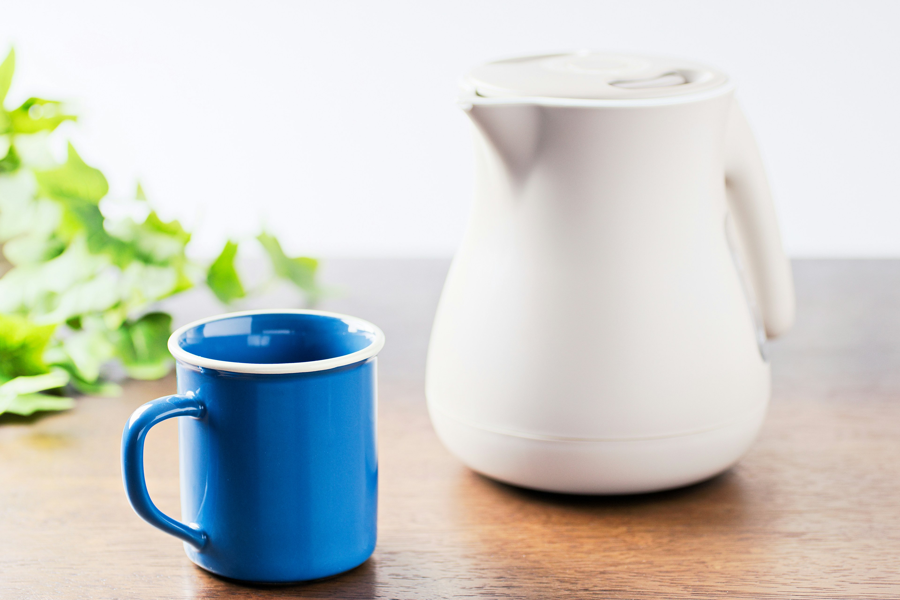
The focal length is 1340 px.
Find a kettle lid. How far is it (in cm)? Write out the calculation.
Location: (593, 77)
Edge pixels: (465, 77), (726, 77)
Apparent size = 726 − 465 = 261 px
Actual size ≈ 12.1 cm
Depth = focal length × actual size ÷ apparent size = 1340 × 12.1 ÷ 261 = 62.1 cm
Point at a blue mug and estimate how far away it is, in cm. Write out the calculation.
Location: (270, 445)
Edge pixels: (256, 580), (281, 310)
Apparent size = √((281 − 256)² + (580 − 310)²) = 271 px
Actual size ≈ 11.1 cm
Depth = focal length × actual size ÷ apparent size = 1340 × 11.1 ÷ 271 = 54.9 cm
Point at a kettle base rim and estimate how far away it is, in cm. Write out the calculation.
Location: (599, 457)
Edge pixels: (456, 457), (748, 449)
Apparent size = √((748 − 456)² + (457 − 449)²) = 292 px
Actual size ≈ 13.4 cm
Depth = focal length × actual size ÷ apparent size = 1340 × 13.4 ÷ 292 = 61.5 cm
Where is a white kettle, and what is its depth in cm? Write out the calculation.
Location: (609, 279)
Edge pixels: (591, 492), (627, 56)
Apparent size = √((627 − 591)² + (492 − 56)²) = 437 px
Actual size ≈ 19.9 cm
Depth = focal length × actual size ÷ apparent size = 1340 × 19.9 ÷ 437 = 61.0 cm
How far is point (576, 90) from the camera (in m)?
0.595
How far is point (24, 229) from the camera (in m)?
0.806
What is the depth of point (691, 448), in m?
0.613
